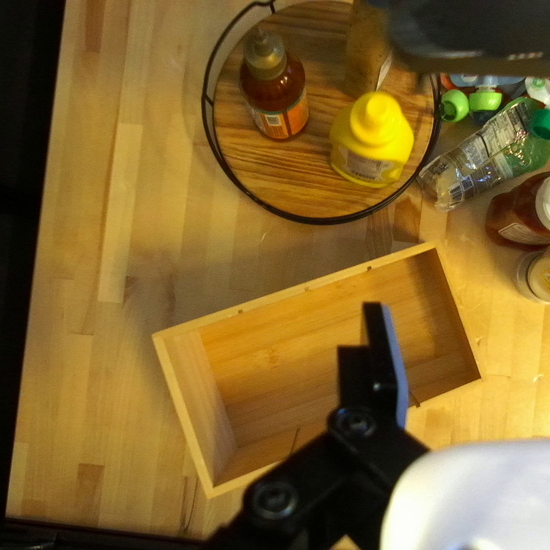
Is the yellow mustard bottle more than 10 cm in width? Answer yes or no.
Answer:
No.
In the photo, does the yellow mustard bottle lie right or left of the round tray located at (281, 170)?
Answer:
Right.
